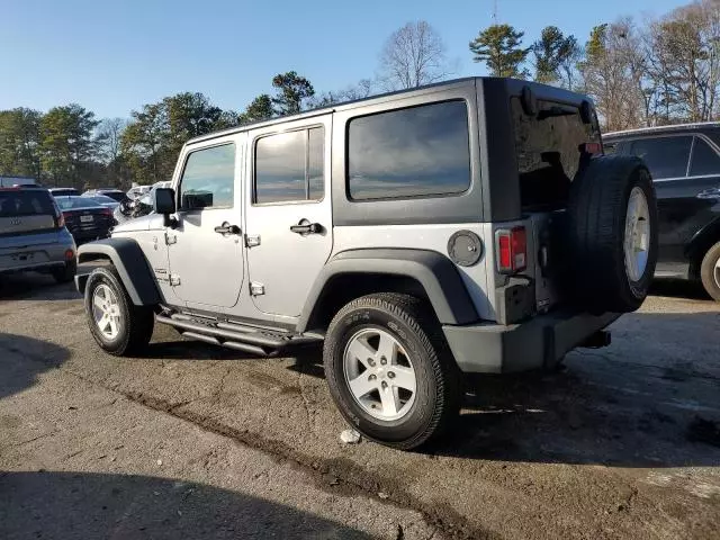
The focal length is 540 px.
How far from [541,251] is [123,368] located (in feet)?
12.6

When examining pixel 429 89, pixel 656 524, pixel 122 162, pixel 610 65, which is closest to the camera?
pixel 656 524

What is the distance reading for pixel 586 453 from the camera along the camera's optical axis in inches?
120

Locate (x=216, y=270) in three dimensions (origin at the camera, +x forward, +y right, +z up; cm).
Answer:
(435, -115, 0)

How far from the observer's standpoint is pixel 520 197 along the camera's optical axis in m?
2.87

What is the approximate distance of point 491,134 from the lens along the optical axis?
110 inches

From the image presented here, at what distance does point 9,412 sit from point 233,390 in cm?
165

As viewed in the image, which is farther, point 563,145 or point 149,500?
point 563,145

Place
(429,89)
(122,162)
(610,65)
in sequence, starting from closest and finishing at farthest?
1. (429,89)
2. (610,65)
3. (122,162)

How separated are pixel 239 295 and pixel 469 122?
88.2 inches

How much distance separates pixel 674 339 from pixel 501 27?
171 feet

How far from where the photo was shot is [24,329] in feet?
21.6

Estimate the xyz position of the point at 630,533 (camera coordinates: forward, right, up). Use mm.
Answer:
(2350, 1174, -1145)

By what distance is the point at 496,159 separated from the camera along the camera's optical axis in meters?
2.80

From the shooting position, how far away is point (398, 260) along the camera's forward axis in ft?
9.84

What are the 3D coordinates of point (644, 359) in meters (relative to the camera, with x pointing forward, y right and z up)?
(4.47, 2.35, -0.74)

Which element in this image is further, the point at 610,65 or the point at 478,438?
the point at 610,65

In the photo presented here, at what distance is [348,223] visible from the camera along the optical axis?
3369mm

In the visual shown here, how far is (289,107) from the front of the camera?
42.5m

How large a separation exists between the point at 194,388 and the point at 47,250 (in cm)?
626

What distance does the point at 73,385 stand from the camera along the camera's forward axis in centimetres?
455

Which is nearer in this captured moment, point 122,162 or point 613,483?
point 613,483

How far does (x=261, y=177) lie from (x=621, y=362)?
10.6ft
